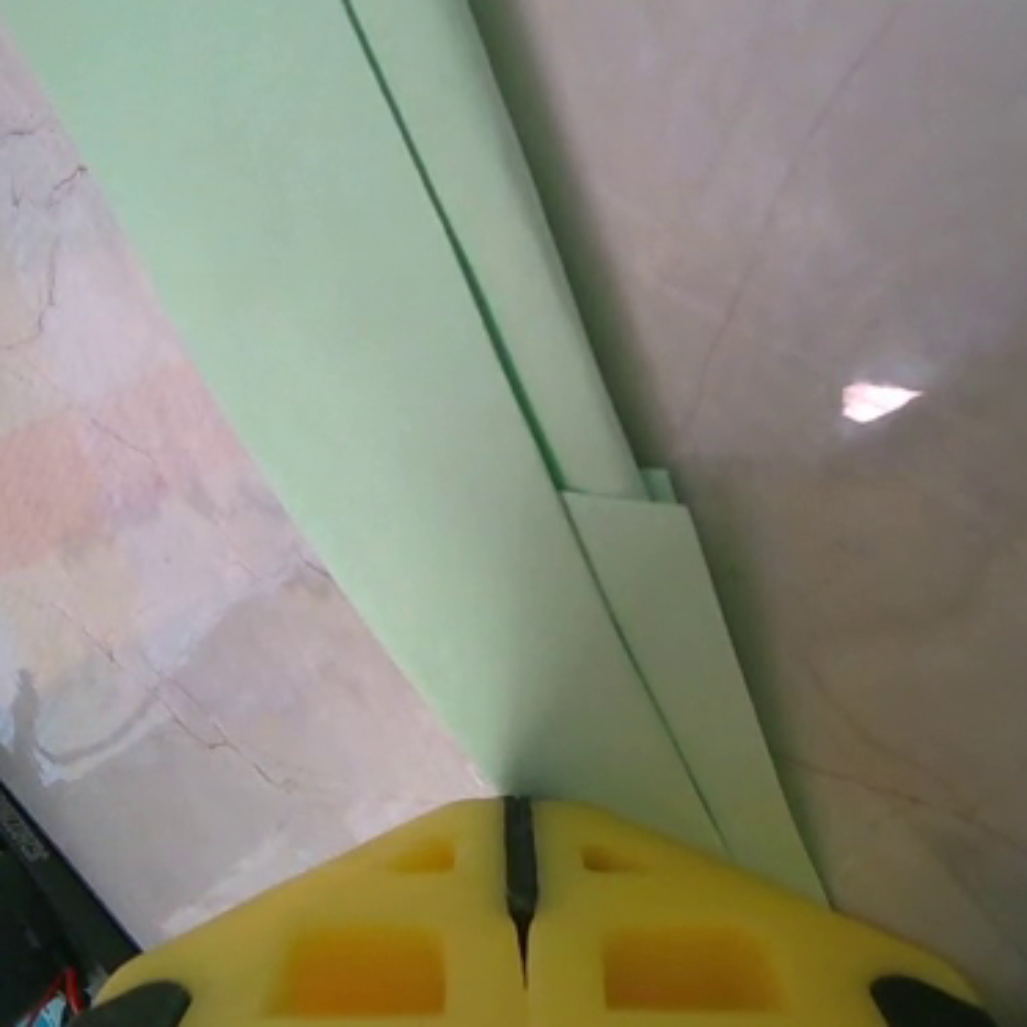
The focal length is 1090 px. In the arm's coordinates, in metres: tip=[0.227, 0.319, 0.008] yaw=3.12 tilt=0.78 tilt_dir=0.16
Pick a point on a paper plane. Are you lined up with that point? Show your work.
Paper plane: at (276, 260)
Where the gripper would land, going straight down: (557, 833)
Offset right in the picture ≈ -0.029 m
Offset up in the picture ≈ 0.045 m
Picture right, in the arm's axes = (cos(yaw), sin(yaw)) = (cos(3.12), sin(3.12)) = (-1.000, 0.022)
Picture up, in the arm's axes = (-sin(yaw), cos(yaw)) = (-0.022, -1.000)
Move = offset right · picture right + offset up · picture up = -0.029 · (-1.000, 0.022) + 0.045 · (-0.022, -1.000) = (0.028, -0.046) m
Target = tip + move = (0.227, 0.319) + (0.028, -0.046) = (0.255, 0.273) m
Distance to move = √(0.028² + (-0.046)²) = 0.054 m
Lined up (within 0.02 m)? 0.054 ≥ 0.02, so no
